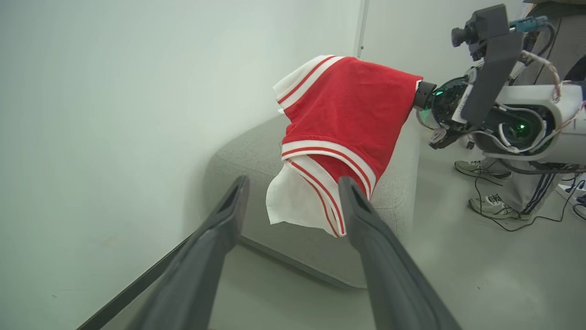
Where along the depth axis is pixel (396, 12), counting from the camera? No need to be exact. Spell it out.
one hundred thirty-eight centimetres
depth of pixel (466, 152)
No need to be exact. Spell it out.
one hundred forty-nine centimetres
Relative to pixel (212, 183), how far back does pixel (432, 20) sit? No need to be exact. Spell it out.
seventy-four centimetres
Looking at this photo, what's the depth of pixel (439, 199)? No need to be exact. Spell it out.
one hundred four centimetres
